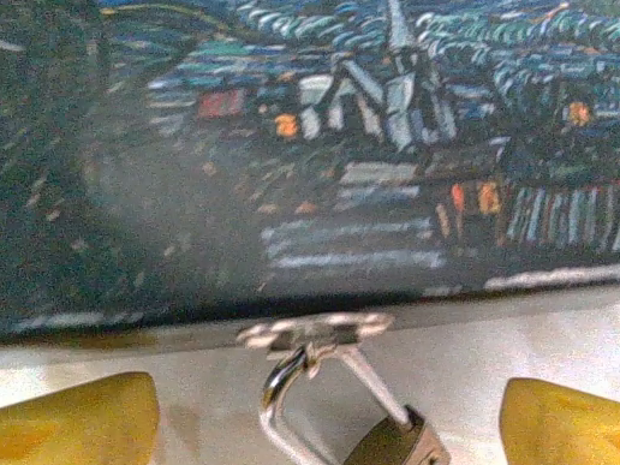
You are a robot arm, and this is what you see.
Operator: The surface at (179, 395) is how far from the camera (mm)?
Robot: The camera is 137 mm from the surface at (179, 395).
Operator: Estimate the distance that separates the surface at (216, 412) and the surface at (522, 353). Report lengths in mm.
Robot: About 97 mm.
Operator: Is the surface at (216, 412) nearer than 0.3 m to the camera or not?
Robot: yes
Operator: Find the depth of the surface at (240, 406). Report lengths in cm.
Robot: That's 13.8 cm.
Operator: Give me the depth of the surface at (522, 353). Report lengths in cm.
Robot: 15.0 cm, roughly.
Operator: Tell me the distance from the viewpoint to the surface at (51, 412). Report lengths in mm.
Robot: It's roughly 75 mm from the lens.
